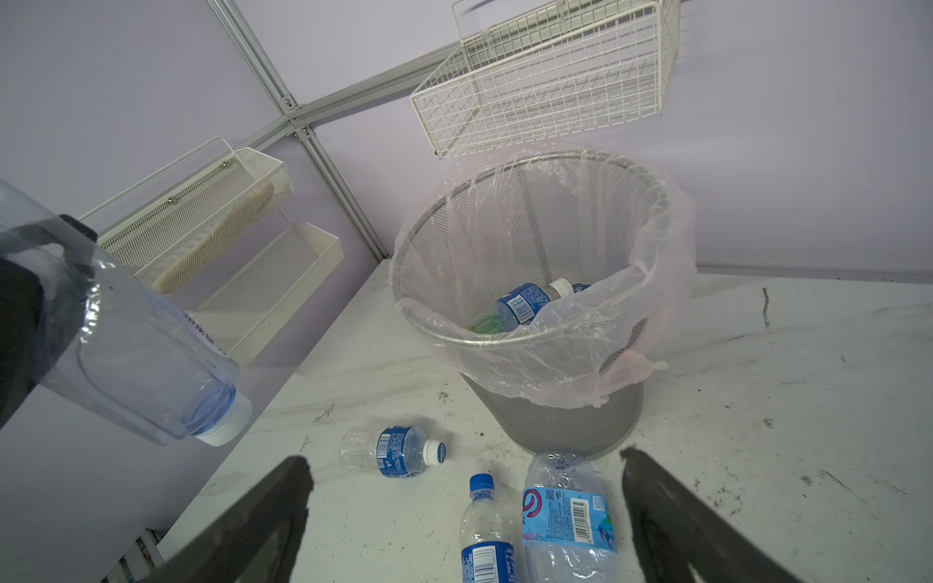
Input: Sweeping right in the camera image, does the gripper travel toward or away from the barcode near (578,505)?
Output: Toward
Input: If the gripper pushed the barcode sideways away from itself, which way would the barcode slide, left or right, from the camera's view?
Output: Right
